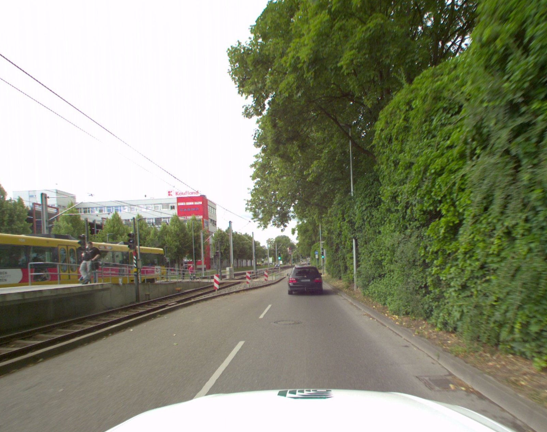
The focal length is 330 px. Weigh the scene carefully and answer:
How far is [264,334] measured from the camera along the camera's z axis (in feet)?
23.0

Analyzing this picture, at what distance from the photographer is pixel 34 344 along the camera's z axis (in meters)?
7.80

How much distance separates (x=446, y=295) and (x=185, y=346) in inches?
192

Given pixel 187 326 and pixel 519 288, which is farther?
pixel 187 326

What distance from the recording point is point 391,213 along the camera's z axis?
730 centimetres

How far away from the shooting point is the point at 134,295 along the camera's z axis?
54.8 feet

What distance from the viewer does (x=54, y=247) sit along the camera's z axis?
65.0 ft

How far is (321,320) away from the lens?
28.1 feet

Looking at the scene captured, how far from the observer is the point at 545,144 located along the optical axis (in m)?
3.08

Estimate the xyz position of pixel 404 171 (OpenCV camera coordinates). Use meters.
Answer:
(2.33, -0.76, 5.84)

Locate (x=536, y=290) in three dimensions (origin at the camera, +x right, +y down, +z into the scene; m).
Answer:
(2.99, 0.82, 3.43)

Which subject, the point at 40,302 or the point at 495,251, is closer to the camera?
the point at 495,251

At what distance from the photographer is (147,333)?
7.66m

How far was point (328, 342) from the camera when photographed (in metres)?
6.04

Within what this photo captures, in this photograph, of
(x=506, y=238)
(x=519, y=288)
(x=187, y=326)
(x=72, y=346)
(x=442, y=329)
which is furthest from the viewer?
(x=187, y=326)

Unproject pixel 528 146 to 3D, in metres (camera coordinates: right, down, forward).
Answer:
(2.66, -0.71, 3.35)

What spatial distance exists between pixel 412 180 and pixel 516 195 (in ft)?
7.69

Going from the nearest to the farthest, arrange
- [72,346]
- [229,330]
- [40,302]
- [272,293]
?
1. [72,346]
2. [229,330]
3. [40,302]
4. [272,293]

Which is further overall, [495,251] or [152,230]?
[152,230]

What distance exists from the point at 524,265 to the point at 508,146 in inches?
51.4

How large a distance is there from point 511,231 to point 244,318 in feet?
24.2

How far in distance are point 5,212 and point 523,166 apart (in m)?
44.2

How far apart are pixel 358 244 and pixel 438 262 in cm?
1026
